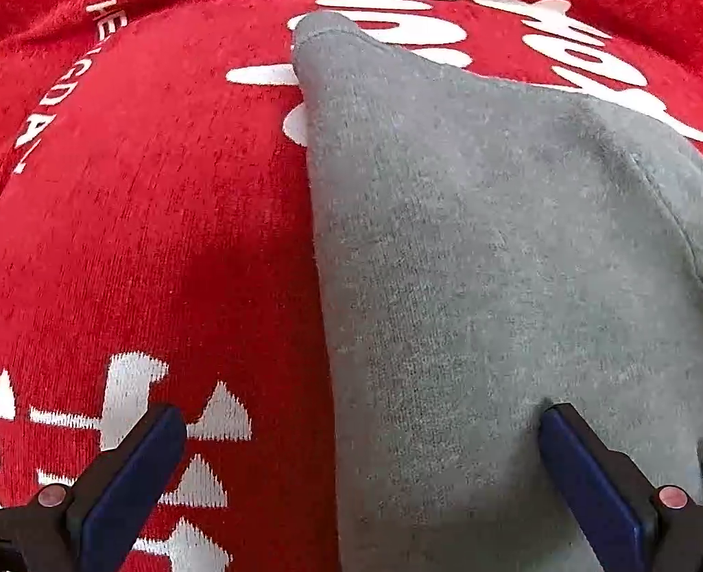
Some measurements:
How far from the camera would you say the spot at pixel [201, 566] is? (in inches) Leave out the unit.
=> 4.8
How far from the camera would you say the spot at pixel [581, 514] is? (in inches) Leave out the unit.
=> 2.9
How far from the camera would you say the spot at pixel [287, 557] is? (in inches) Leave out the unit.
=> 5.0
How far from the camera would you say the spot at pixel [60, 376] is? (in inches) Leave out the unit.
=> 5.7
